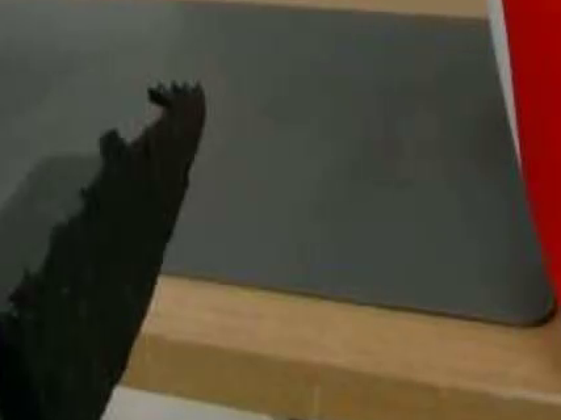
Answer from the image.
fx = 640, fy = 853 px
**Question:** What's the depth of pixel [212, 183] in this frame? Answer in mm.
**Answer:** 352 mm

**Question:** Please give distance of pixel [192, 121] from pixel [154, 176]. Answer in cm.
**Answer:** 1.7 cm

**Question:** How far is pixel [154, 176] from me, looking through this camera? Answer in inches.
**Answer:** 4.5 in

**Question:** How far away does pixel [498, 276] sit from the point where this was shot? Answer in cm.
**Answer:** 25.7 cm

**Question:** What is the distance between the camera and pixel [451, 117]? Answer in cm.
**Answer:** 39.4 cm

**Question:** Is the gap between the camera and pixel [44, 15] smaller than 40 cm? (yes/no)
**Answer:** no

